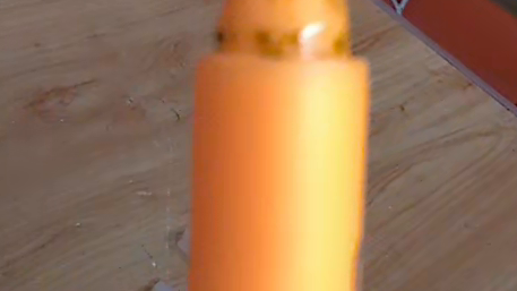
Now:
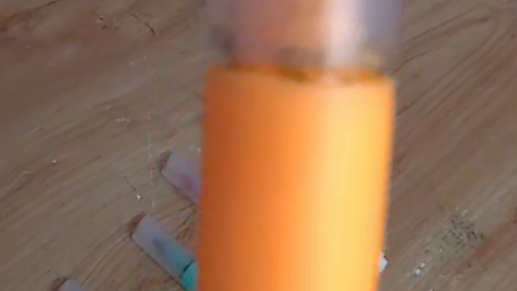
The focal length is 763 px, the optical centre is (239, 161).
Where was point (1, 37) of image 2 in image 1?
[38, 109]
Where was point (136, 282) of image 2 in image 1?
out of view
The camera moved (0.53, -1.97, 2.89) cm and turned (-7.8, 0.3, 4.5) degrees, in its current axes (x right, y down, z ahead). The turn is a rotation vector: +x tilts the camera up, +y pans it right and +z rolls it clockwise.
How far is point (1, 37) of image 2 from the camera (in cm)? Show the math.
Same point in image 1: (38, 109)
Lens distortion: small, but non-square pixels can throw off triangulation
Estimated depth ≈ 48.1 cm
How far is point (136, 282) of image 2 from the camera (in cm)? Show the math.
Same point in image 1: out of view, so can't triangulate
Estimated depth ≈ 39.5 cm
